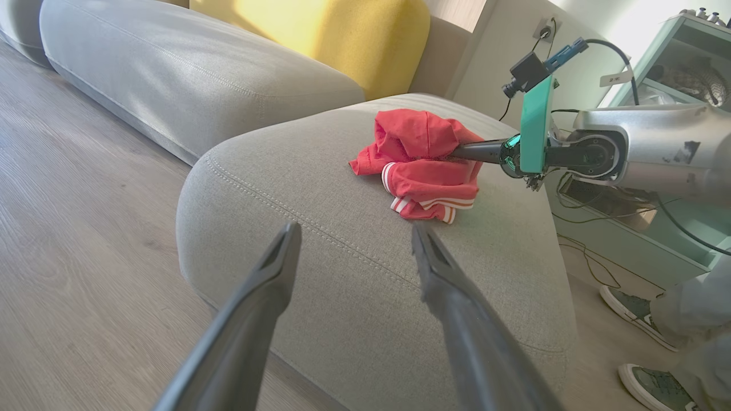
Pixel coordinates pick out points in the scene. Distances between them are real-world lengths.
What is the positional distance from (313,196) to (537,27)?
1377 mm

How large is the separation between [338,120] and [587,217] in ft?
4.05

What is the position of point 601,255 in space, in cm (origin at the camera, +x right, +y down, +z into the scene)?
(105.4, 25.7, 120.7)

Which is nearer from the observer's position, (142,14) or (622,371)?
(622,371)

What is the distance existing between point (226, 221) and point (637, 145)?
427 millimetres

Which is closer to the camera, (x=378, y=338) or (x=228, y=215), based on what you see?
(x=378, y=338)

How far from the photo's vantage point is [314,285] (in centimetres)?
30.9

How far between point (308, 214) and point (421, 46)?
1.01 meters

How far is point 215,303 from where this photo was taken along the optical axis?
1.368 feet

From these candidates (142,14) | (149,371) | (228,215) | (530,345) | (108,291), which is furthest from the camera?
(142,14)

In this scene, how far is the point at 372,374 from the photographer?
1.020ft

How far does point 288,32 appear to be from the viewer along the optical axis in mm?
1093

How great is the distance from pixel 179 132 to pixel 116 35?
34.4cm

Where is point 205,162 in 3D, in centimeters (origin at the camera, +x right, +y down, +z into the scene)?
(-21.3, -4.8, 37.9)

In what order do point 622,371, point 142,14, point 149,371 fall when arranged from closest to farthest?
point 149,371
point 622,371
point 142,14

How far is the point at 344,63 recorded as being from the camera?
3.376 ft

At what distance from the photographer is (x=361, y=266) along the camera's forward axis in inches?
11.65

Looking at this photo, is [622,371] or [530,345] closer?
[530,345]

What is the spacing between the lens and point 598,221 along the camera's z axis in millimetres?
1175

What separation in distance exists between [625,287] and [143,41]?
5.971 ft

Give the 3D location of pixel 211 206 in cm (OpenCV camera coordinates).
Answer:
(-19.3, 1.1, 35.6)

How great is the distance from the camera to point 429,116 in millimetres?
333

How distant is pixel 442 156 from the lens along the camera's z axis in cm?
34.2
